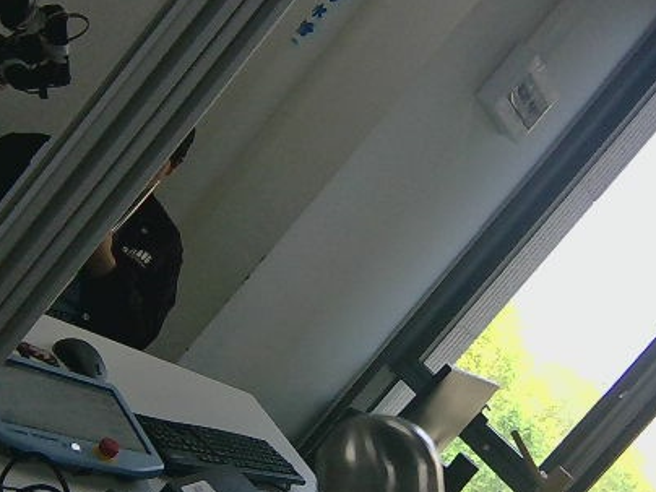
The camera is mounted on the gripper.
Prompt: Judge whether the spot at (306, 254) lies more than 460 cm away from the camera. Yes or no?
Response: no

Prompt: At what distance from the camera does the spot at (362, 93) appear (cm)? Number only.
Response: 252

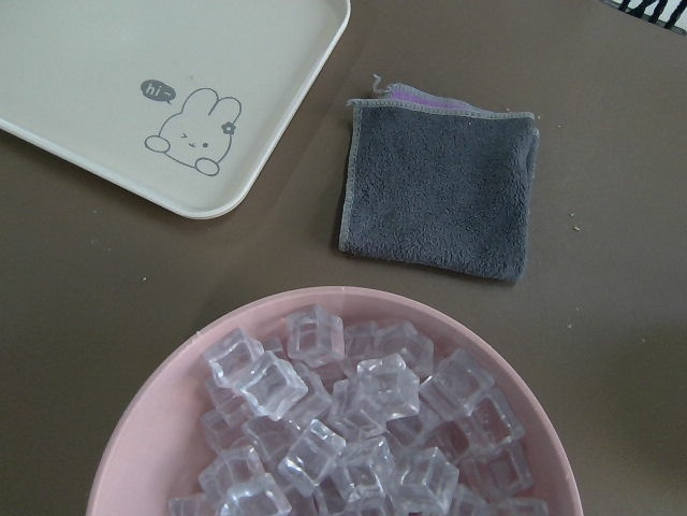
Prompt: Judge whether the spot at (472, 445) lies more than 40 cm away from the camera. Yes or no?
Response: no

Prompt: At what distance from the camera does the spot at (558, 74) appear (cm)? Number only.
Response: 38

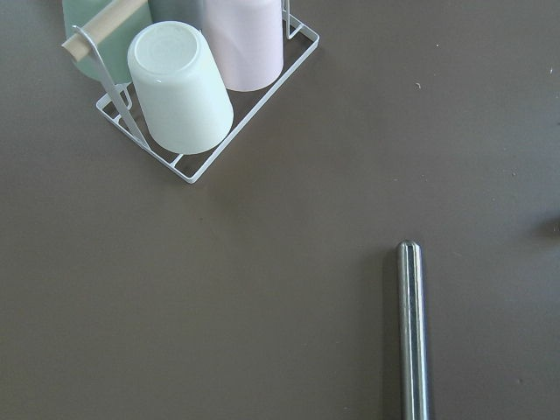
Prompt: Judge whether the spot at (159, 376) lies more than 20 cm away from the camera. Yes or no?
Response: yes

Prompt: At what distance from the camera does the spot at (137, 130) appear (cm)? Number only.
Response: 39

